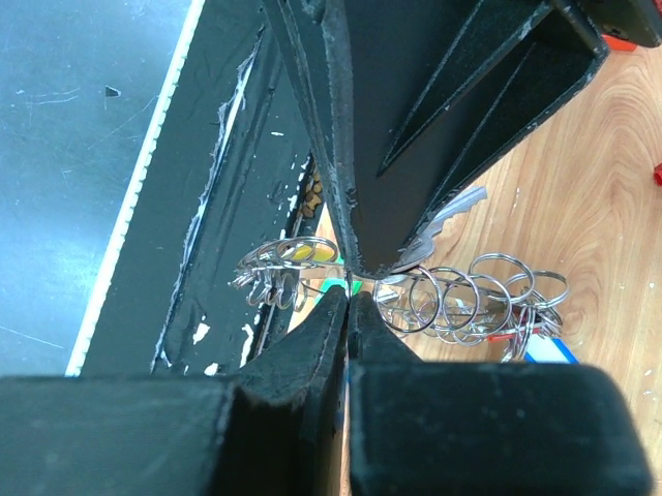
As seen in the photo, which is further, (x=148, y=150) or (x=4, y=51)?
(x=4, y=51)

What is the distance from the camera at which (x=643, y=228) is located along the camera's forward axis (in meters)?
0.241

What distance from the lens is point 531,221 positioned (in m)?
0.259

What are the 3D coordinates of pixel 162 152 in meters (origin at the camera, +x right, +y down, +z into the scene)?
(-0.121, -0.070, 0.333)

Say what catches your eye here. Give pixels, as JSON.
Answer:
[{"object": "keyring", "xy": [451, 300]}]

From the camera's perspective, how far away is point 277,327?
30.0 cm

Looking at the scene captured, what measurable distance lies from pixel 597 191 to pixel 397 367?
0.882ft

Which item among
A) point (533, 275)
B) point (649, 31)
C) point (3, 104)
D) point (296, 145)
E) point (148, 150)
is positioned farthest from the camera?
point (3, 104)

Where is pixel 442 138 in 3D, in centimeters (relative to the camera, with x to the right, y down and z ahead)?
(2.7, -2.6, 10.5)

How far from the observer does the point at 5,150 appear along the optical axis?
1.233ft

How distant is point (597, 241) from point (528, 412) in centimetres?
26.0

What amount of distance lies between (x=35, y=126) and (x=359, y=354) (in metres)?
0.387

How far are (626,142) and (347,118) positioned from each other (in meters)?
0.241

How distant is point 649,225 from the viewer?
24.0 centimetres

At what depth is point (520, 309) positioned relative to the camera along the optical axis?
0.244 m

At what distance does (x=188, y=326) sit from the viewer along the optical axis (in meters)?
0.313

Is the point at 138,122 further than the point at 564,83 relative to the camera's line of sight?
Yes

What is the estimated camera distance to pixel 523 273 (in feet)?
0.838
